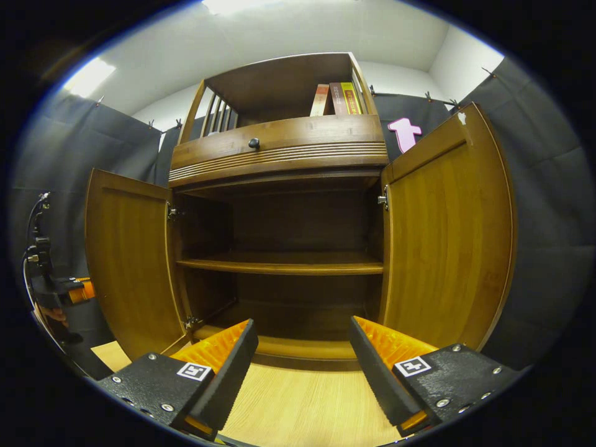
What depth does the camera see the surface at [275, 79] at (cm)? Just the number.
64.8
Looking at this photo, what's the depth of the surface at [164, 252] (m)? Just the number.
0.482
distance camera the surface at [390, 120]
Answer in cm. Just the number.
90.8
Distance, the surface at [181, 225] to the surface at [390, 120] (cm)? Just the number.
118.0
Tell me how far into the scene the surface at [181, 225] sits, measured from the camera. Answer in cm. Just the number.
56.2
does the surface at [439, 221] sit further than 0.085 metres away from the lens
yes
